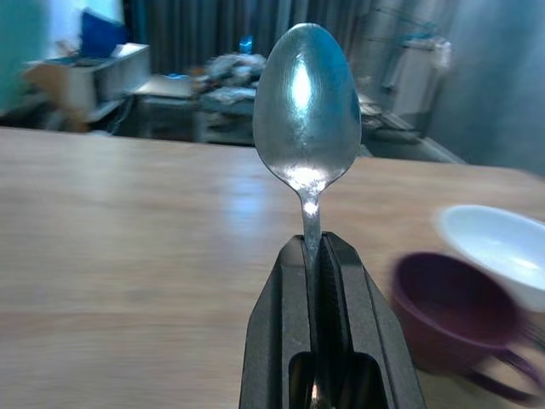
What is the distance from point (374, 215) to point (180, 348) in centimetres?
27.7

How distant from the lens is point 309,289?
87 mm

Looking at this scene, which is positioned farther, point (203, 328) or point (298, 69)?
point (203, 328)

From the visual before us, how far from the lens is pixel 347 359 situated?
0.066 meters

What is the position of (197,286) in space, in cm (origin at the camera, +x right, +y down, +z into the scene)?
(-6.2, 7.1, 28.2)

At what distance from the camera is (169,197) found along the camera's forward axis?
0.407 meters

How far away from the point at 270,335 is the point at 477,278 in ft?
0.758

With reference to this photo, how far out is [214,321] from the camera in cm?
25.2

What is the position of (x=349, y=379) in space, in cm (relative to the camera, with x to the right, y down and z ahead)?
(1.5, 3.5, 6.7)

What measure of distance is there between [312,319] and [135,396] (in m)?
0.171

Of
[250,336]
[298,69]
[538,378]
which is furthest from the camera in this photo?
[538,378]

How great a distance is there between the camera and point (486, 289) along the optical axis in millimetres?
236

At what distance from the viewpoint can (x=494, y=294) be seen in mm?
230

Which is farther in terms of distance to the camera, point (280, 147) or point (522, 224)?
point (522, 224)

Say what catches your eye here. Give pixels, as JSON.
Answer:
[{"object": "maroon mug", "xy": [456, 311]}]

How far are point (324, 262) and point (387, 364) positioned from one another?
0.031 meters

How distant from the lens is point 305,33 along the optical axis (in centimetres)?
12.7

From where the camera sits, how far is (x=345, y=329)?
6.8 centimetres
